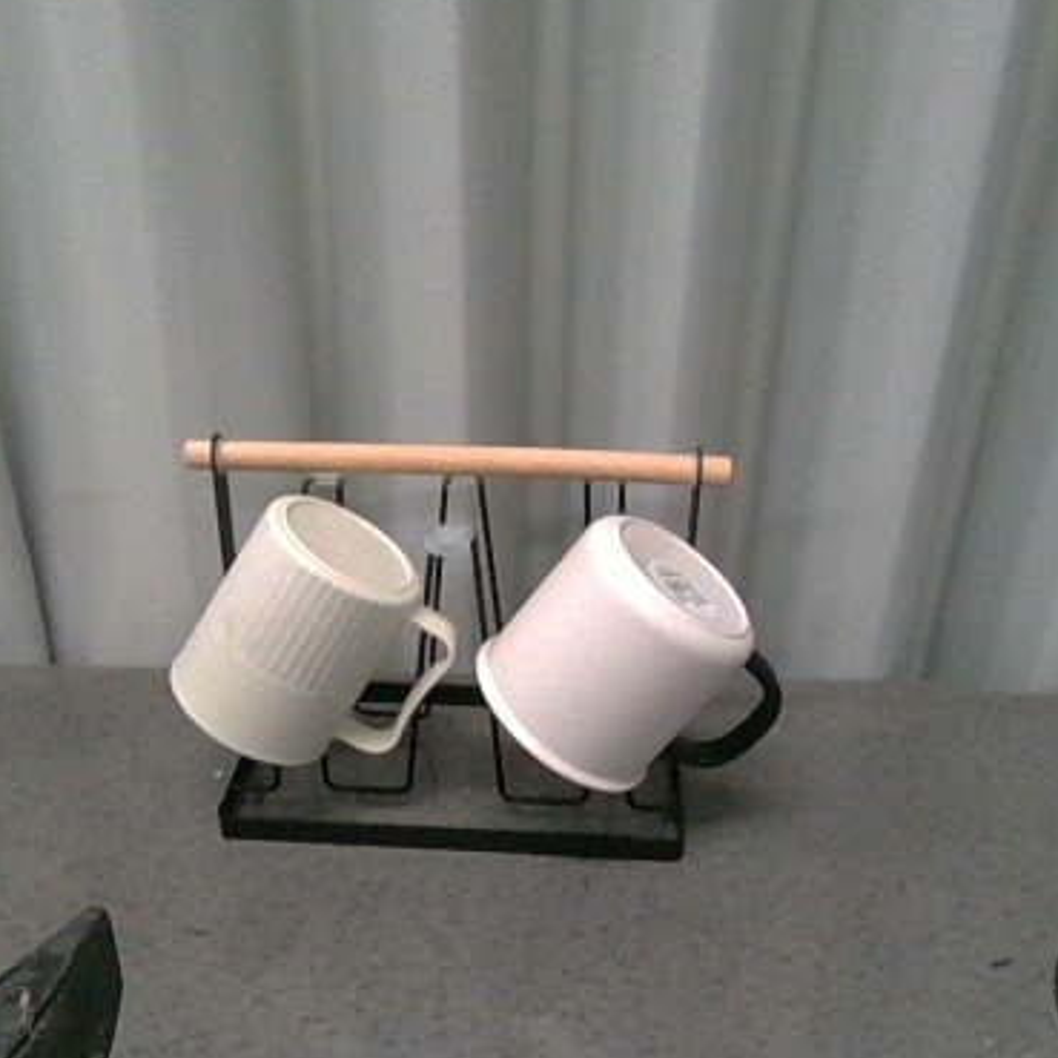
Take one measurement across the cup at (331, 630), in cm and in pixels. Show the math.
Actual span ≈ 11.6 cm
Edges: (254, 759), (389, 536)
Span in the image = √((389 - 254)² + (759 - 536)²) = 261 px
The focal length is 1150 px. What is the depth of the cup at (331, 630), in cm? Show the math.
Depth = focal length × actual span / span in the image = 1150 × 11.6 / 261 = 51.1 cm
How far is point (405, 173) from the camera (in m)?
0.56
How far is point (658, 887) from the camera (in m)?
0.52
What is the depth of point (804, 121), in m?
0.57
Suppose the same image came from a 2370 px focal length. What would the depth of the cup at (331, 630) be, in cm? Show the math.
Depth = focal length × actual span / span in the image = 2370 × 11.6 / 261 = 105.3 cm
